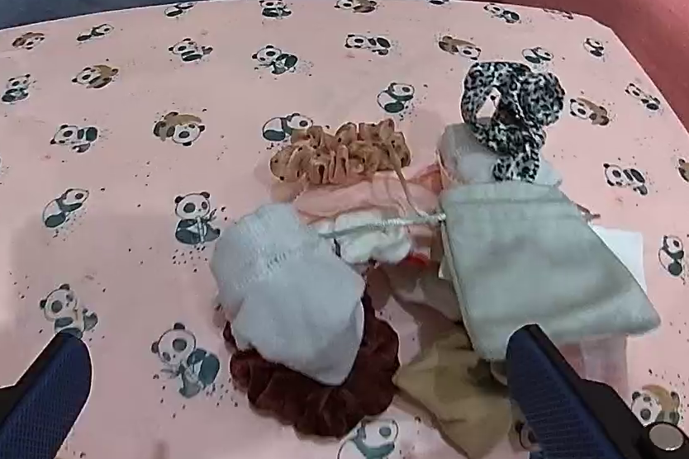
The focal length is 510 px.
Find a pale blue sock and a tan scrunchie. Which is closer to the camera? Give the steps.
Pale blue sock: at (288, 299), depth ≈ 17.1 cm
Tan scrunchie: at (338, 154), depth ≈ 27.0 cm
Compare the depths: 17.1 < 27.0
Answer: pale blue sock
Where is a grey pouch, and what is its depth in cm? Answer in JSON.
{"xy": [536, 274], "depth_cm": 17.7}
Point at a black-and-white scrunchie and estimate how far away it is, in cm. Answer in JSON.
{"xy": [511, 109], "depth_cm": 22.9}
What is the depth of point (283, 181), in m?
0.290
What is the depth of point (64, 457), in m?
0.192
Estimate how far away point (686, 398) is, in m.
0.198
